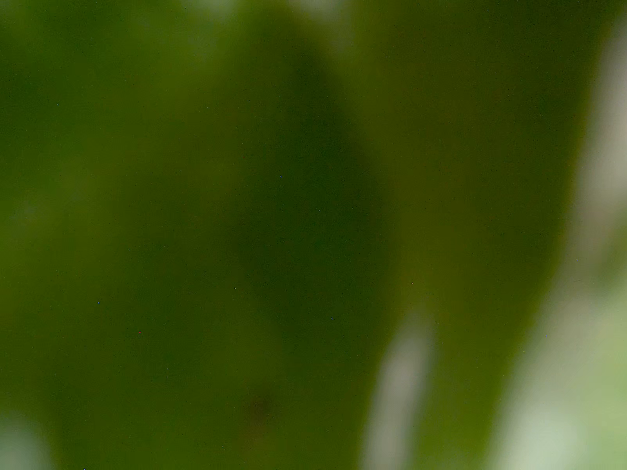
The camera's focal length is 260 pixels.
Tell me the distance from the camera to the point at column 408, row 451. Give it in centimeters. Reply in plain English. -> The camera is 1.7 centimetres from the point at column 408, row 451.
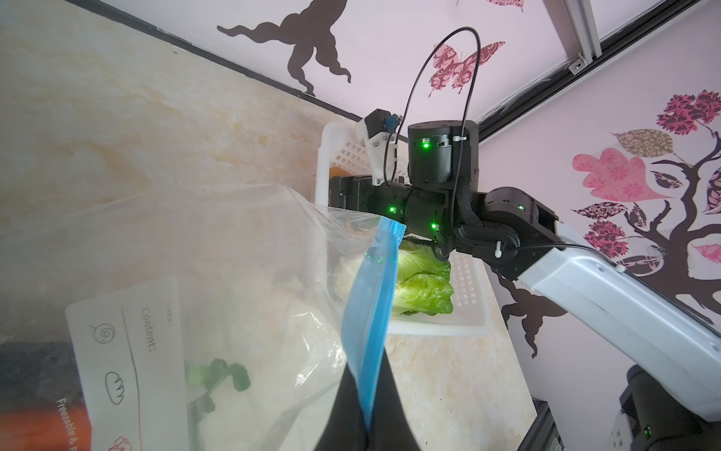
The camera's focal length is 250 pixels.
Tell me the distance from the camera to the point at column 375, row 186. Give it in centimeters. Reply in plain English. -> The camera is 32.7 centimetres from the point at column 375, row 186.
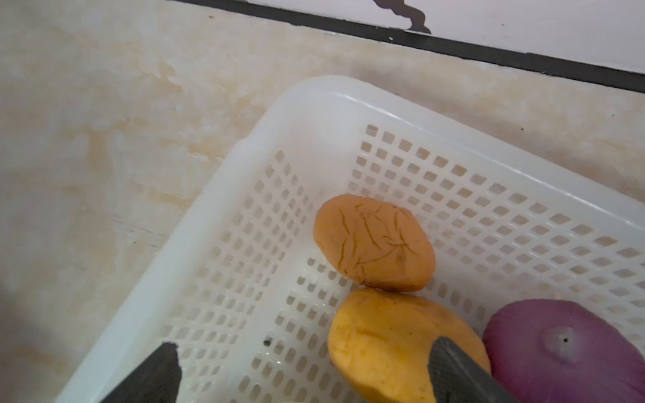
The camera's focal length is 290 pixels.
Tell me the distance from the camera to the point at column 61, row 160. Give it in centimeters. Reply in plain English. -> The camera is 26.9 centimetres from the point at column 61, row 160.
